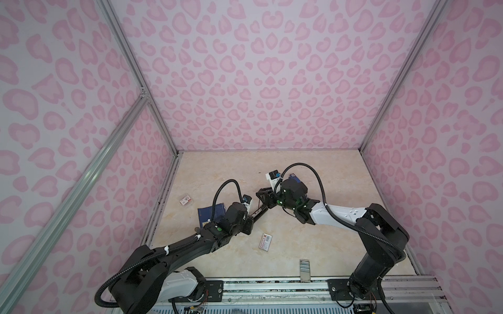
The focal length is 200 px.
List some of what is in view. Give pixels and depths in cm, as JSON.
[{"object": "aluminium front rail frame", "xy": [250, 296], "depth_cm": 73.8}, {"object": "small red white staple box", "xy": [186, 200], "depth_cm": 97.2}]
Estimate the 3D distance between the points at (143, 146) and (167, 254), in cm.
66.9
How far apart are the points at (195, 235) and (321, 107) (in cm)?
87.8
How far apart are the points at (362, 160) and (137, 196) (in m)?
1.264
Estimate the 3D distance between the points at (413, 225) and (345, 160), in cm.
46.6
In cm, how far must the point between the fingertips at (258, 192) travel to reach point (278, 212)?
17.8
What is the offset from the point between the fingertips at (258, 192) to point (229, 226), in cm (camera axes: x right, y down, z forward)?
-10.0, 8.6, -21.7
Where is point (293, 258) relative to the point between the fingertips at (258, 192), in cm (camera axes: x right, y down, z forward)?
14.4, 27.5, -4.2
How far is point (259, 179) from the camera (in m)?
1.088
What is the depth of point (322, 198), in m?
0.663
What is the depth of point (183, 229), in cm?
90.7
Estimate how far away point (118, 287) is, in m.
0.423
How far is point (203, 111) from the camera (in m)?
1.049
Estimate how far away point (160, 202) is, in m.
1.040
